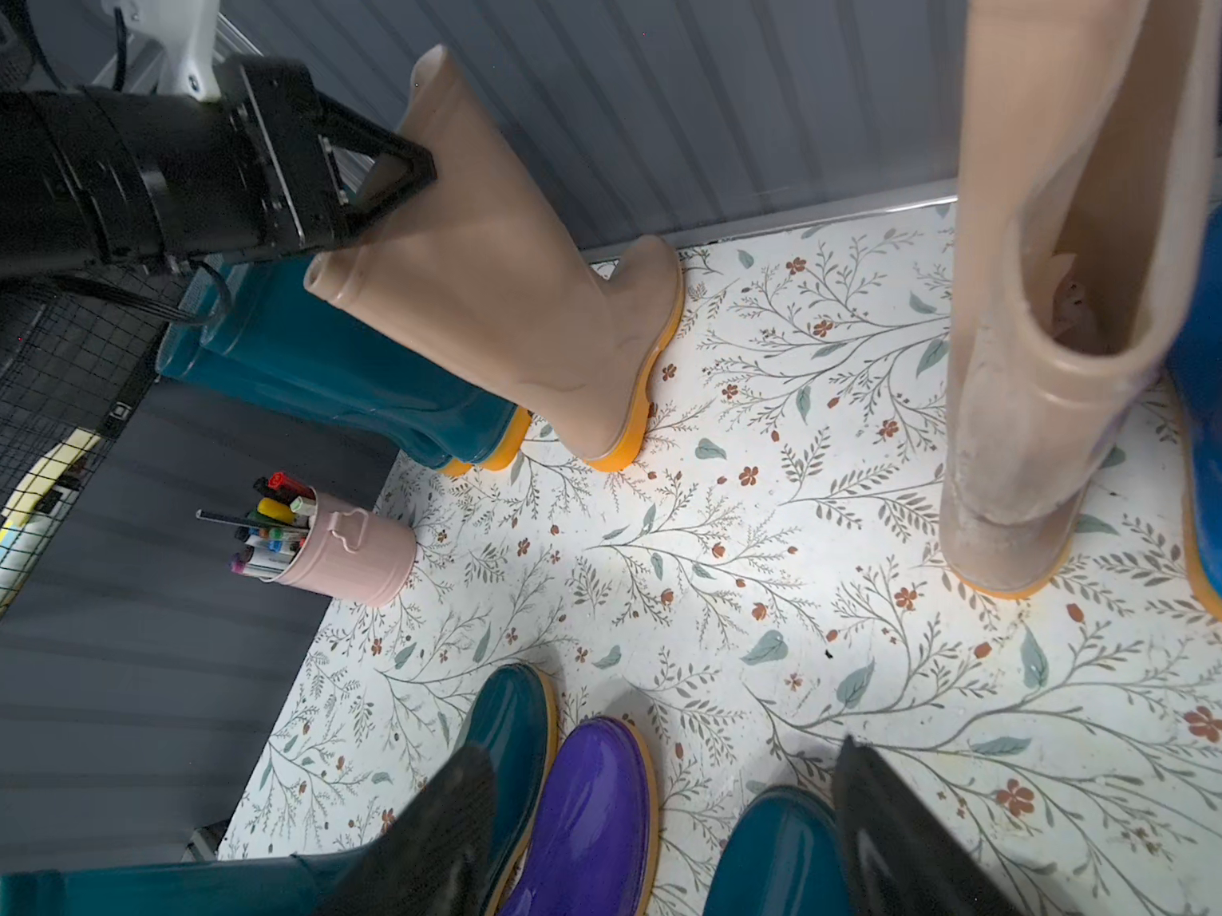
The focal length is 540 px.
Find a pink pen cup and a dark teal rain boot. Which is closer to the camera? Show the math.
Pink pen cup: pixel (356, 556), depth ≈ 54.3 cm
Dark teal rain boot: pixel (282, 330), depth ≈ 40.0 cm
Compare the depths: 40.0 < 54.3
Closer: dark teal rain boot
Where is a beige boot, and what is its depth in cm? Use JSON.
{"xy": [468, 277], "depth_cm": 32.8}
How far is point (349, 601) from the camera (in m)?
0.580
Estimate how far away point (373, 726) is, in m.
0.530
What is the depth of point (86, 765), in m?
0.531
